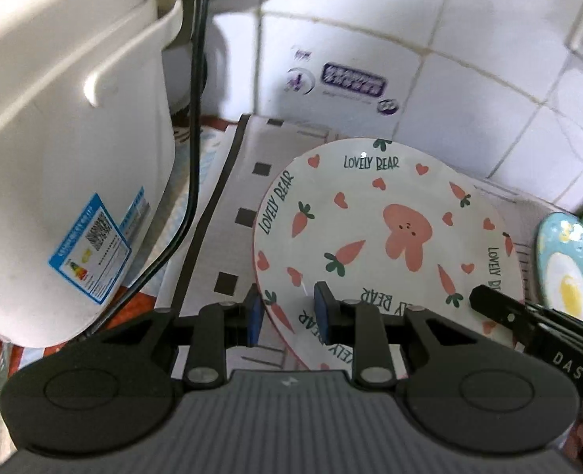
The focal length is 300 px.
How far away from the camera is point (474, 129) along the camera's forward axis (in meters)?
0.259

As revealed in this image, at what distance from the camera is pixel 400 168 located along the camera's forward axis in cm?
20.3

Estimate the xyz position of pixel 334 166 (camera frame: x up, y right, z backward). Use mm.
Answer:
(46, 28, -190)

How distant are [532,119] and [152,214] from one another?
0.380 m

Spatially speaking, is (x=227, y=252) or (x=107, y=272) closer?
(x=107, y=272)

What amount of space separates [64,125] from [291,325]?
0.437ft

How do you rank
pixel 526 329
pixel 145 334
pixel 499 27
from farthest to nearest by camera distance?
1. pixel 499 27
2. pixel 526 329
3. pixel 145 334

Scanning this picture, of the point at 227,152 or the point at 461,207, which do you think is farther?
the point at 227,152

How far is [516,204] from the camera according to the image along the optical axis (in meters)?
0.292

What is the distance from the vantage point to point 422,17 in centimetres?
17.5

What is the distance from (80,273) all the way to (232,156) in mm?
176

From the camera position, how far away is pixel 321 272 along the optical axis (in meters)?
0.168

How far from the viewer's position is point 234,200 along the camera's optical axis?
24.3cm

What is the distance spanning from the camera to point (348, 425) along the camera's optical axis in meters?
0.048

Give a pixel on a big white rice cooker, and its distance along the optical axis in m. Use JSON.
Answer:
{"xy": [58, 154], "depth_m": 0.088}

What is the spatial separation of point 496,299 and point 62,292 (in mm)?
246

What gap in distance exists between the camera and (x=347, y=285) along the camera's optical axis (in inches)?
6.66

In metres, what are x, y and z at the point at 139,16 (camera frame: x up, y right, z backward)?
(0.107, -0.075, -0.101)

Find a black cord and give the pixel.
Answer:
(193, 134)
